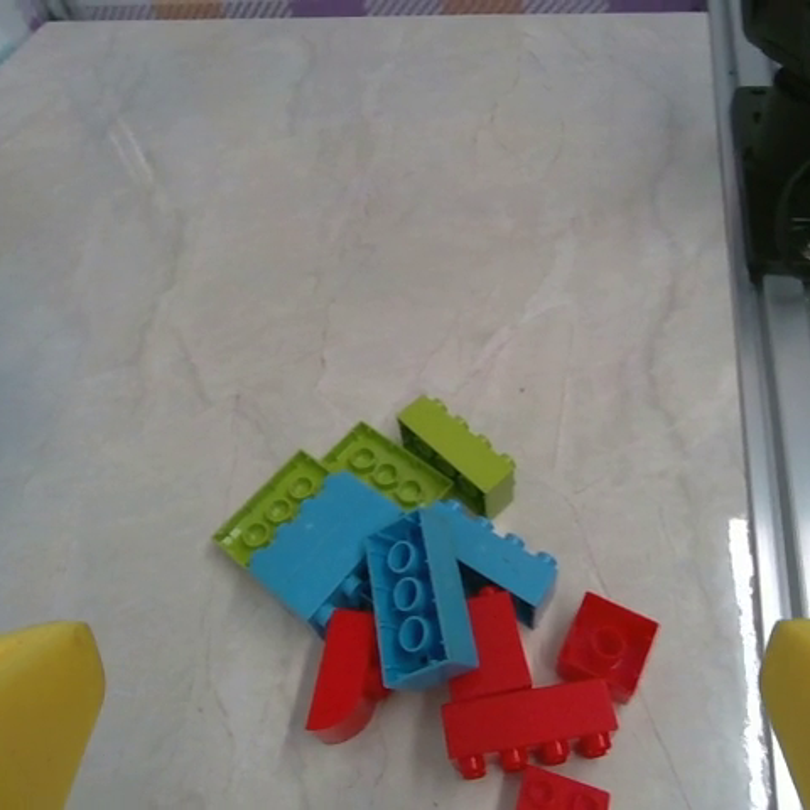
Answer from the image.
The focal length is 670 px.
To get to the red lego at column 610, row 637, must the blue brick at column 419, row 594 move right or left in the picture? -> right
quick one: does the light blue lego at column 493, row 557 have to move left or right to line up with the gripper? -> left
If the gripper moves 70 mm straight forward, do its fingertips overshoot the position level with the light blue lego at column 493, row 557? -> no
